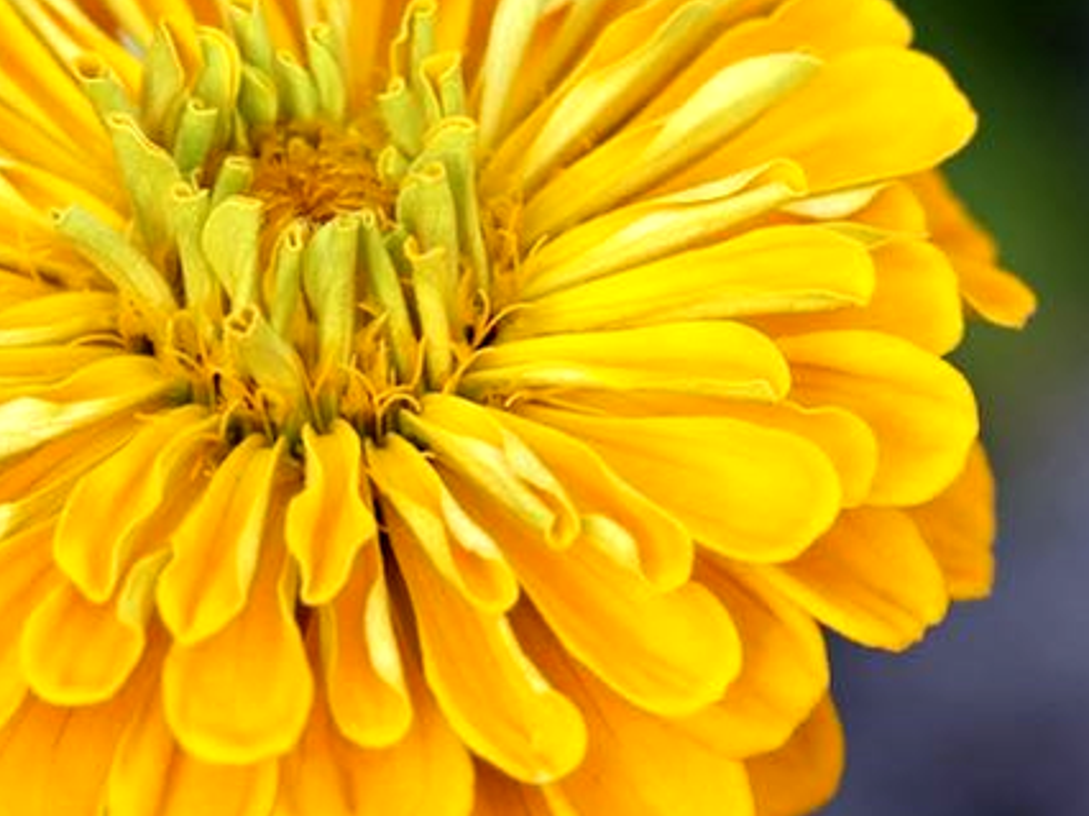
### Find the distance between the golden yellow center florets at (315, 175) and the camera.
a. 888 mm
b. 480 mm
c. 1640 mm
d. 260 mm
d.

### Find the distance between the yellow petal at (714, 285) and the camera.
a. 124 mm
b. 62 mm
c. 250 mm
c.

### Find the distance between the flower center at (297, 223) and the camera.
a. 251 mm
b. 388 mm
a.

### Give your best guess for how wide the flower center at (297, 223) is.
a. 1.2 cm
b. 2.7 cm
b.

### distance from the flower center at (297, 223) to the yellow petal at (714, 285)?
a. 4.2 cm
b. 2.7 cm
b.

